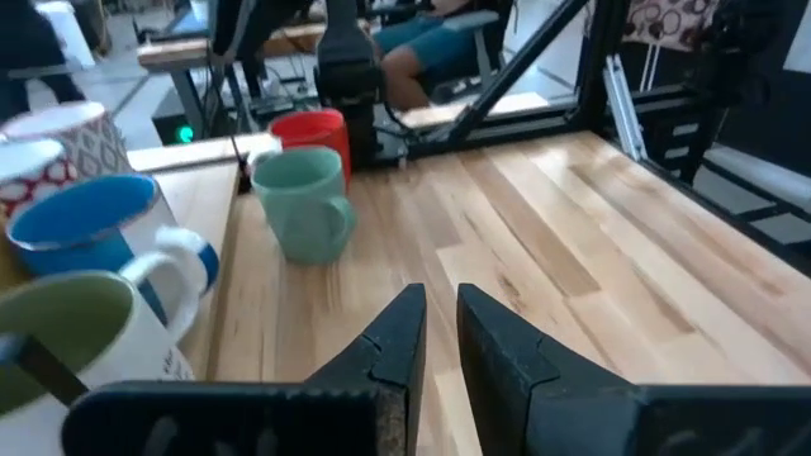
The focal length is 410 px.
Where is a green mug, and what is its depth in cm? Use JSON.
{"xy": [297, 204], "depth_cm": 37.6}
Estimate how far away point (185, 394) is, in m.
0.035
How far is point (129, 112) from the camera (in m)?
3.209
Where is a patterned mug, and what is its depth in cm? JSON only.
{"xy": [74, 122], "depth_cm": 38.5}
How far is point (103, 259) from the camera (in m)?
0.243
